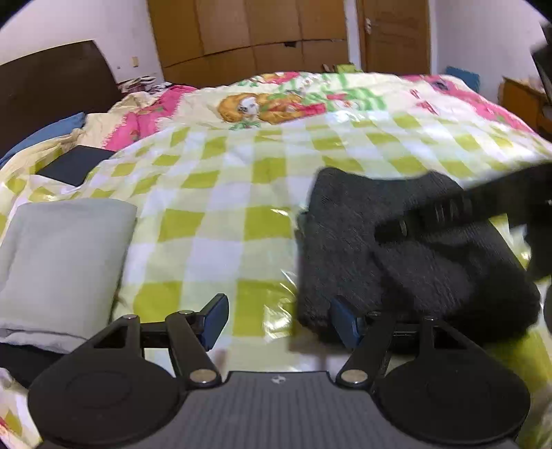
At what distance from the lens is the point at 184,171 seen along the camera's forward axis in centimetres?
42.1

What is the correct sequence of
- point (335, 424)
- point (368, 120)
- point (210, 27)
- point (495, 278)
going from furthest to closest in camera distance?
point (210, 27), point (368, 120), point (495, 278), point (335, 424)

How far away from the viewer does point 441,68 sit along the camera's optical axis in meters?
2.05

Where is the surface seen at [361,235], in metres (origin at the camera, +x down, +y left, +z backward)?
(-0.004, -0.070, -0.210)

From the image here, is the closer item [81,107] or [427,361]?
[427,361]

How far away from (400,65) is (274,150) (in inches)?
115.27

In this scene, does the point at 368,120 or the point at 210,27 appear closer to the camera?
the point at 368,120

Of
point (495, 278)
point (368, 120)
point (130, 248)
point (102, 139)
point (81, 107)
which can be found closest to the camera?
point (495, 278)

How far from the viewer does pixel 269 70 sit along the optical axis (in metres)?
1.87

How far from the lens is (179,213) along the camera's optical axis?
12.74 inches

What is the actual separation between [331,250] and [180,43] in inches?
95.45

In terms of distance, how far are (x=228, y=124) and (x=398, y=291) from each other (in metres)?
0.68

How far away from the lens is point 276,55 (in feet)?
5.84

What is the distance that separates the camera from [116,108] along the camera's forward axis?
888mm

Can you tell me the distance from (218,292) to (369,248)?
14.4cm

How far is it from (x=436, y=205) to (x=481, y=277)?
11.2 centimetres

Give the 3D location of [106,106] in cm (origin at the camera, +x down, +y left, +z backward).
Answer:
(-68.7, 87.8, -96.7)

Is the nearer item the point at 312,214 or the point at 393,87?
the point at 312,214

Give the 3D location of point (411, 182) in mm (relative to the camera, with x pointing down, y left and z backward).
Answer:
(-72, -165, -284)

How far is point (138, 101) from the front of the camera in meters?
0.99

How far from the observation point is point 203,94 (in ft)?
2.83

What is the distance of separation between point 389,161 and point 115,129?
2.740 ft

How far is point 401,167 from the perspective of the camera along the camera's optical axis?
1.176 feet
